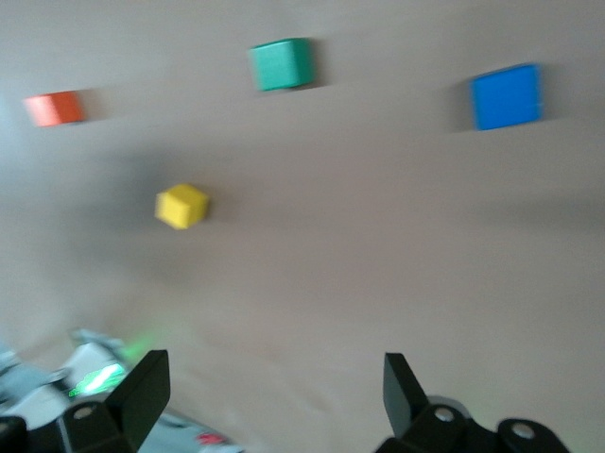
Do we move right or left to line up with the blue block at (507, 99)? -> right
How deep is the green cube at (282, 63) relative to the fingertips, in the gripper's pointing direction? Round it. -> roughly 27 centimeters
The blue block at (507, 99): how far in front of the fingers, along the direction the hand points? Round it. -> roughly 19 centimeters
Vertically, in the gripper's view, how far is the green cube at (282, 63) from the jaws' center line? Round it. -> up: 21 centimeters
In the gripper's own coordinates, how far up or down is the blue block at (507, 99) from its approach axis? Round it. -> up: 16 centimeters
